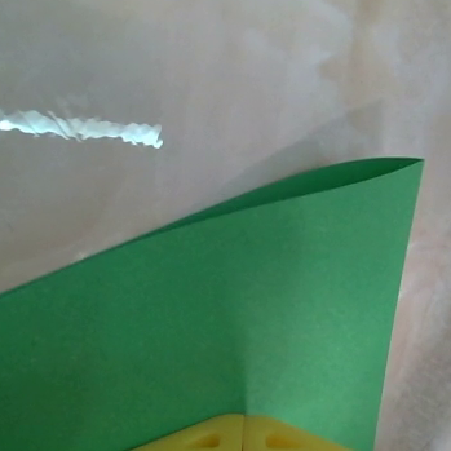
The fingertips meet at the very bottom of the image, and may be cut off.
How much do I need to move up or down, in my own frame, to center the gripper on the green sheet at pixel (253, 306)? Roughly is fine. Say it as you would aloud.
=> Up: three centimetres.
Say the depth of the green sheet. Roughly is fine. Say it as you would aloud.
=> Eight centimetres.
